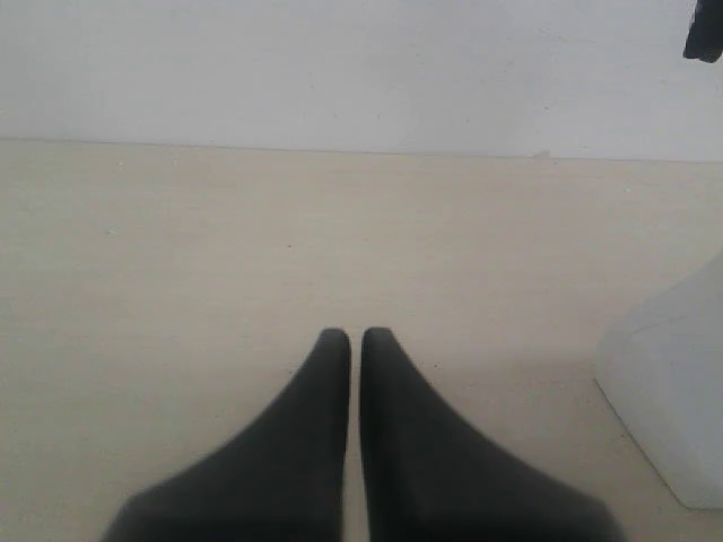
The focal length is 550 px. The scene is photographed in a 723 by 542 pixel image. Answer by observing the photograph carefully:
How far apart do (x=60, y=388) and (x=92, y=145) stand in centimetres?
37.8

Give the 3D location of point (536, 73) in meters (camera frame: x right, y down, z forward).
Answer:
(0.208, -0.203, 0.659)

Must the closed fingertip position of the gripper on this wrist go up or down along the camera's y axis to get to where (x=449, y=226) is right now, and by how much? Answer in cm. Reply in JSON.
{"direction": "up", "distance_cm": 5.1}

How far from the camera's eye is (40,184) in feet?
1.801

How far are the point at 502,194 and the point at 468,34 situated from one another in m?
0.183

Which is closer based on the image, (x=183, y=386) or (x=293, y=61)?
(x=183, y=386)

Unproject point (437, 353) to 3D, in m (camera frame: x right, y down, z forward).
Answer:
(0.056, 0.077, 0.396)

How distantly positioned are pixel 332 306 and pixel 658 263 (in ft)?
1.046

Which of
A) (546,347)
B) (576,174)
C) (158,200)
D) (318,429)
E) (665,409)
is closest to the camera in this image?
(318,429)

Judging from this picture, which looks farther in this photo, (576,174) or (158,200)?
(576,174)

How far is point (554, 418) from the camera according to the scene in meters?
0.357

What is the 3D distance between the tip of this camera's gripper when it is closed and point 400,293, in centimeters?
33.4

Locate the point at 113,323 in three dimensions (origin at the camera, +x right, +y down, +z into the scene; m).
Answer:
(-0.172, 0.054, 0.393)

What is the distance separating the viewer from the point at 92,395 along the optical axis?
339mm

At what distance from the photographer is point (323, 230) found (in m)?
0.522

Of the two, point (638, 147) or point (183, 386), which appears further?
point (638, 147)

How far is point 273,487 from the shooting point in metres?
0.059

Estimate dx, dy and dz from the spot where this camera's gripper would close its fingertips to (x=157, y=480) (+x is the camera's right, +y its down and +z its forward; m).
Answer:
(-0.108, 0.092, 0.176)

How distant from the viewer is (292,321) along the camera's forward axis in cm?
41.2

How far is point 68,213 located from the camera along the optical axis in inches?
19.99

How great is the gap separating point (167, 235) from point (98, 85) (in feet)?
0.774

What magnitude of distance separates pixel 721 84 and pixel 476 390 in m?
0.567

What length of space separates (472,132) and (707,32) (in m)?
0.413

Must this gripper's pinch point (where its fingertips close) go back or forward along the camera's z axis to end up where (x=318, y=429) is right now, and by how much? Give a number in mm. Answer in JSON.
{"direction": "back", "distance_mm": 44}

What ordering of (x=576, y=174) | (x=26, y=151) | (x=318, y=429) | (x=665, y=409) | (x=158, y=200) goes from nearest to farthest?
(x=318, y=429)
(x=665, y=409)
(x=158, y=200)
(x=26, y=151)
(x=576, y=174)

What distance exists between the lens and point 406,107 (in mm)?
666

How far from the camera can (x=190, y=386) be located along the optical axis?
35.1cm
